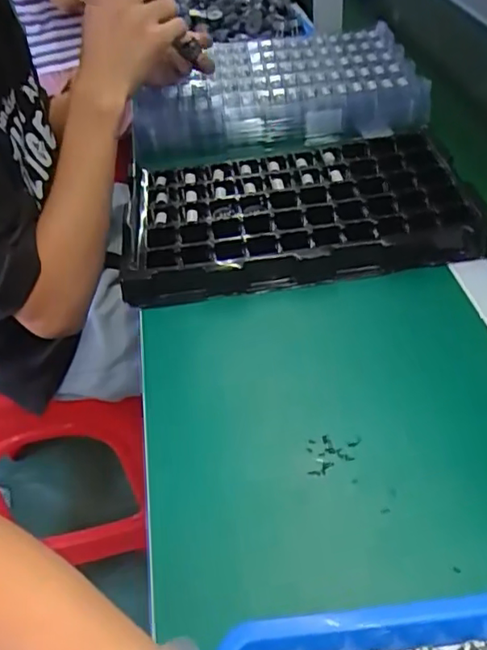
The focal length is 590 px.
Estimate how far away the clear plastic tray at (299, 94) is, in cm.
80.1
